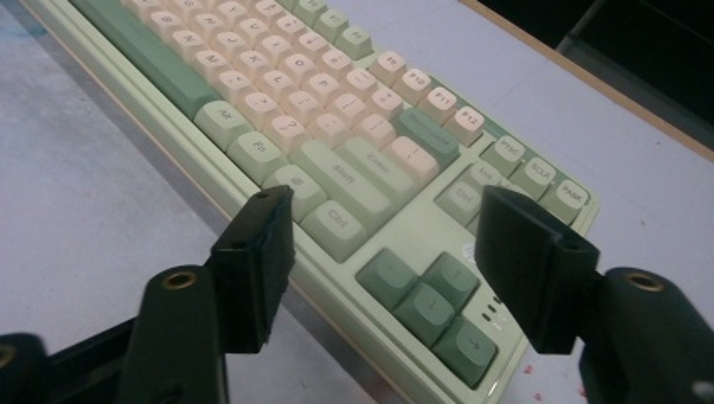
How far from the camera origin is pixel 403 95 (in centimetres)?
20.9

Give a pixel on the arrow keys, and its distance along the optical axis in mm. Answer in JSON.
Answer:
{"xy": [430, 295], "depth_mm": 135}

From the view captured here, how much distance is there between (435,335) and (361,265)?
3.7 centimetres

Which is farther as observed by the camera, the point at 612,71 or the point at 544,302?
the point at 612,71

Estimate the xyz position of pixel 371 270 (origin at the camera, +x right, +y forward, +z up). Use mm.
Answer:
(6, 138, -26)

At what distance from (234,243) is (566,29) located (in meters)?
1.73

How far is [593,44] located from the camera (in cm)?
137.8

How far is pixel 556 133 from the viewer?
0.30m

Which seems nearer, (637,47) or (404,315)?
(404,315)

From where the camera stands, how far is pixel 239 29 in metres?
0.20

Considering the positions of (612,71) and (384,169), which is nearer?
(384,169)

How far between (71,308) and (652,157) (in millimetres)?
416

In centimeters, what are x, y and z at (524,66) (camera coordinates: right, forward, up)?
(16.5, 35.7, 13.3)

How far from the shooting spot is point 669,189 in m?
0.29

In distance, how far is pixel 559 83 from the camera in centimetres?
35.7

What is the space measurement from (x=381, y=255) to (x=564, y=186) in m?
0.11

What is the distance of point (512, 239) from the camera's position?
8.9 centimetres

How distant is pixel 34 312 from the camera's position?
122mm
